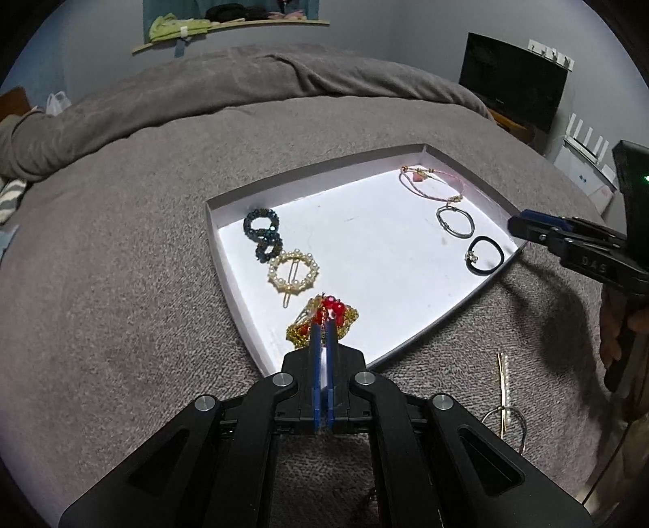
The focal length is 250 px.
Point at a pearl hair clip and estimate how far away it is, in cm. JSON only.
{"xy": [293, 273], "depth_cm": 20.0}
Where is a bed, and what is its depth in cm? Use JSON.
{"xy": [122, 252], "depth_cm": 20.3}
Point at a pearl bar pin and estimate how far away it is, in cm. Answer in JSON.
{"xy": [504, 386], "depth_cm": 13.3}
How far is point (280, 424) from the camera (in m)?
0.07
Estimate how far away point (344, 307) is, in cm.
17.6
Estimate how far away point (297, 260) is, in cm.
20.7
